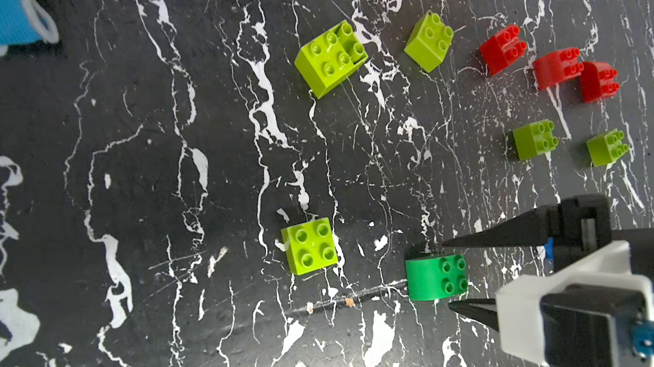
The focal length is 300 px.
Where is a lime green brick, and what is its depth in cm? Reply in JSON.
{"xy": [428, 43], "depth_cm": 25.8}
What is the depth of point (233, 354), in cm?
19.9
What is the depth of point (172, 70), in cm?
19.7
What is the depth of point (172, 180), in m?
0.192
